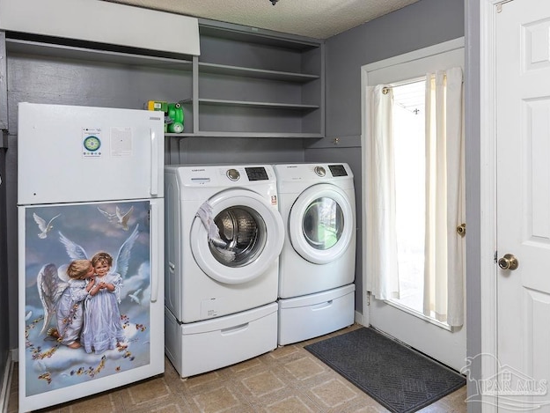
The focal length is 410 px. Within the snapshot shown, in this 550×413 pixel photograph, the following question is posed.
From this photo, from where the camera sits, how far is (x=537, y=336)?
1.68m

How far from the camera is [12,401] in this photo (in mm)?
2315

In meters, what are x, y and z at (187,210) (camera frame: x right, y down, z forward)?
(-0.53, 0.03, 2.46)

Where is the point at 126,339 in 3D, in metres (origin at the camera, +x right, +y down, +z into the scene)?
(-0.86, 0.77, 2.38)

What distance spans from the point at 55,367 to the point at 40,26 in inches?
78.1

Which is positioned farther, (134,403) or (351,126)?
(351,126)

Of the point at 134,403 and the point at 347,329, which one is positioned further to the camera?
the point at 347,329

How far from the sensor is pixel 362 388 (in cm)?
241

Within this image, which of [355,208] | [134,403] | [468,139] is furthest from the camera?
[355,208]

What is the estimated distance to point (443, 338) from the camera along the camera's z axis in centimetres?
265

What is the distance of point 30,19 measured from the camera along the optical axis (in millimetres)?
2449

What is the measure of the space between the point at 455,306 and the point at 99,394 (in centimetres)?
220

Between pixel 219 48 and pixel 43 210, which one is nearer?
pixel 43 210

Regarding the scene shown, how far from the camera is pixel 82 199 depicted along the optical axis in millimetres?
2199

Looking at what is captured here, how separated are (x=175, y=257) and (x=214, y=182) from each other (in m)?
0.53

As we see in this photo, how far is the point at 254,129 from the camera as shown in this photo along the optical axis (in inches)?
144

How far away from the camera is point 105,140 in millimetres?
2236

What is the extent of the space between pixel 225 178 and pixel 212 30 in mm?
1323

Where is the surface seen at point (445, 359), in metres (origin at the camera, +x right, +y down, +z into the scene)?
(1.11, 0.99, 2.64)

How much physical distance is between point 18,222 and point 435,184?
239 cm

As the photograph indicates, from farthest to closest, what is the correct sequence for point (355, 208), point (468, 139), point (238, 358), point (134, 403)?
point (355, 208)
point (238, 358)
point (134, 403)
point (468, 139)

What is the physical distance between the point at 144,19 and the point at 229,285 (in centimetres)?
187

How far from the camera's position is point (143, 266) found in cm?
239
